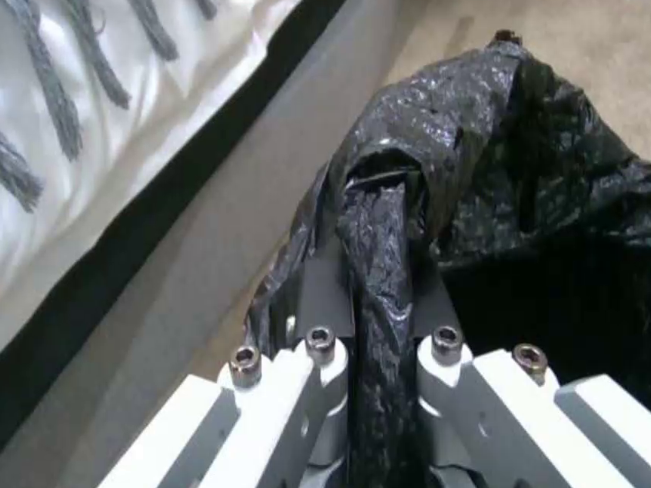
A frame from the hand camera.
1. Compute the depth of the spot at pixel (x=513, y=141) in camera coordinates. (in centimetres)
15.9 centimetres
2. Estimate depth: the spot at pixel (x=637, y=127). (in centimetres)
66.6 centimetres
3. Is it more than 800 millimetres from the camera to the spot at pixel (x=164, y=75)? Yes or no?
no
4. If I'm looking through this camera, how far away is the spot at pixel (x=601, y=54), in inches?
32.5 inches
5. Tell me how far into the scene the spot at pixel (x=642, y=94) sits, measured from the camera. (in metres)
0.713 metres
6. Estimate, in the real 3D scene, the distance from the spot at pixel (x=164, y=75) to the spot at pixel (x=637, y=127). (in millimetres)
779 millimetres
